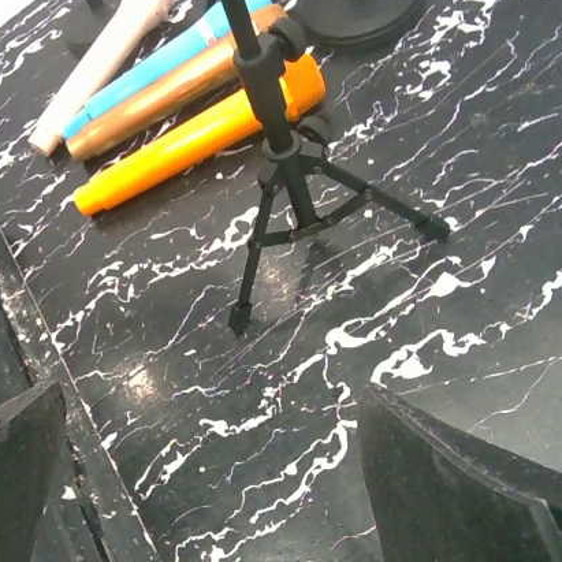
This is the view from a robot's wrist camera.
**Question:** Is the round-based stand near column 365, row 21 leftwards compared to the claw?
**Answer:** No

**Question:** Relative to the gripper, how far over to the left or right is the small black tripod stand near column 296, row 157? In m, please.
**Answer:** 0.050 right

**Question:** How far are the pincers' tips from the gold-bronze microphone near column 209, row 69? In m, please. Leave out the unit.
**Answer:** 0.419

